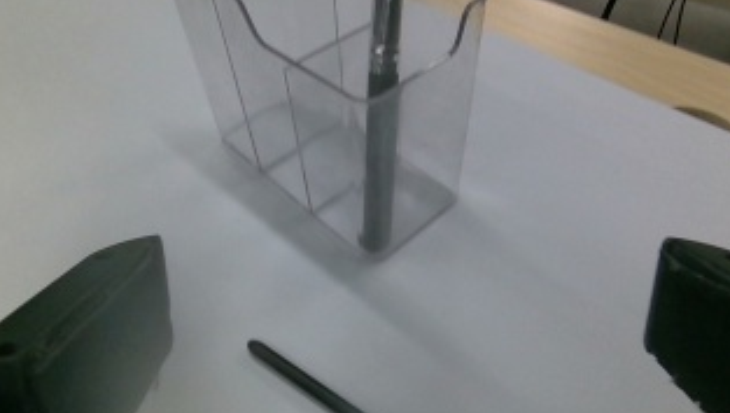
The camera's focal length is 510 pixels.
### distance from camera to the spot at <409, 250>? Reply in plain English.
The spot at <409, 250> sits about 22.4 cm away.

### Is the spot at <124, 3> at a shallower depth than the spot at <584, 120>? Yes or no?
no

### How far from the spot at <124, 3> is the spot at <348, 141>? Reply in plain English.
Looks like 32.3 cm.

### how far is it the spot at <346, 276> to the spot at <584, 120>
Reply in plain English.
roughly 16.1 cm

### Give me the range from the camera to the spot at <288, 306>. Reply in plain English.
The spot at <288, 306> sits about 20.7 cm away.

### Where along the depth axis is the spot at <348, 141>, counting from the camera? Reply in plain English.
That's 17.5 cm.

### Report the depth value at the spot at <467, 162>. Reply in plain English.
That's 26.0 cm.

